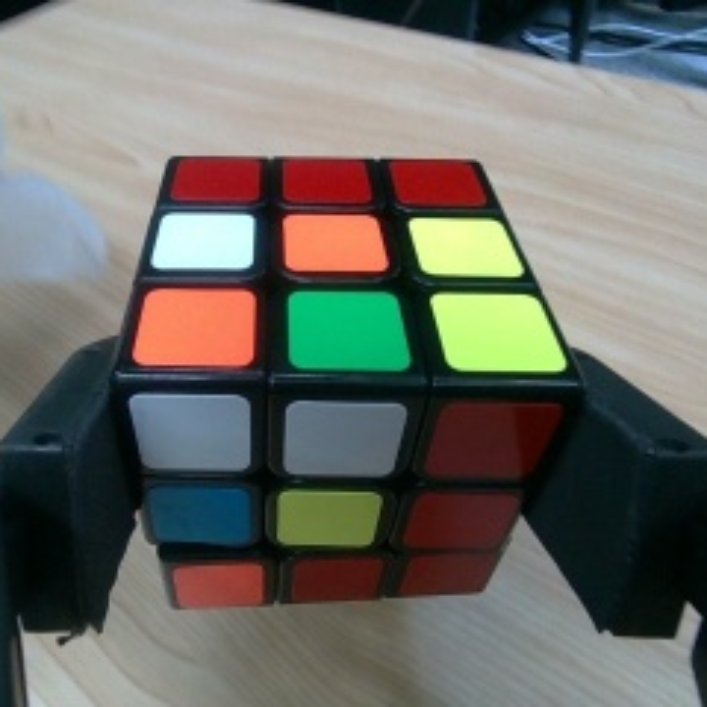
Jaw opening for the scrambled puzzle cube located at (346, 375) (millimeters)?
I'd put it at 54 millimeters.
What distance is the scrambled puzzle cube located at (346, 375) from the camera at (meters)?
It's roughly 0.07 meters from the lens.
